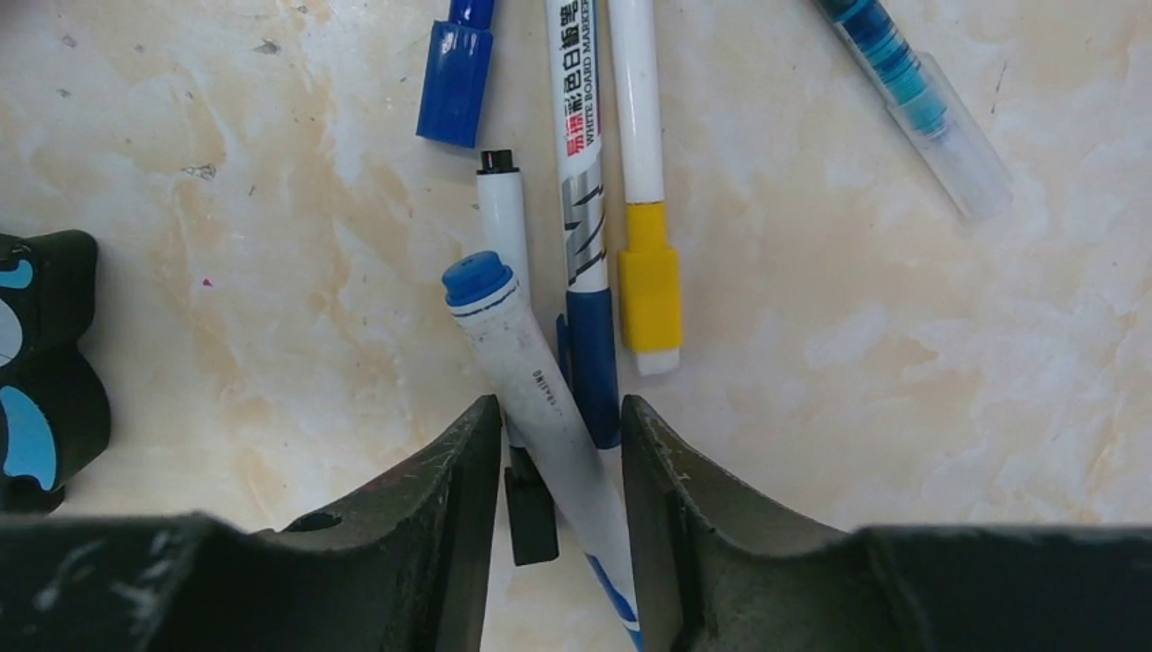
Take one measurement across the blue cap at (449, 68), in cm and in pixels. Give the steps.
Physical size ≈ 1.2 cm
Endpoints: (427, 65), (486, 75)
Size in the image = √((486 − 427)² + (75 − 65)²) = 60 px
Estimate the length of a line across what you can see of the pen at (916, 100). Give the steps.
Physical size ≈ 1.5 cm
Endpoints: (894, 116), (947, 80)
Size in the image = √((947 − 894)² + (116 − 80)²) = 64 px
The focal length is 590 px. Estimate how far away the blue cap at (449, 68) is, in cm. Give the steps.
Distance = focal length × physical size / size in the image = 590 × 1.2 / 60 = 11.8 cm
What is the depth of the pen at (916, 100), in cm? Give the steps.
Distance = focal length × physical size / size in the image = 590 × 1.5 / 64 = 13.8 cm
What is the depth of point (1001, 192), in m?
0.157
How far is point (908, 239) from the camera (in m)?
0.158
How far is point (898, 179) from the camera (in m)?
0.153
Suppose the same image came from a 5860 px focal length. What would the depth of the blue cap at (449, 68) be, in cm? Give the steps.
Distance = focal length × physical size / size in the image = 5860 × 1.2 / 60 = 117.2 cm
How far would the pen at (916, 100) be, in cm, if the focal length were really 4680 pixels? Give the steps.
Distance = focal length × physical size / size in the image = 4680 × 1.5 / 64 = 109.7 cm
